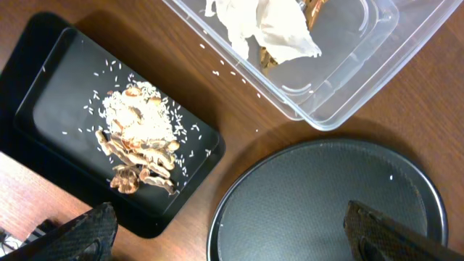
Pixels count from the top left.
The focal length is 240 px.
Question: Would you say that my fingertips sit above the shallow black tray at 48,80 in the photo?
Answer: No.

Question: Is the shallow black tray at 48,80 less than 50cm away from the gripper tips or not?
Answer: Yes.

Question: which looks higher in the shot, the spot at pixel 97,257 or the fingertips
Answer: The fingertips.

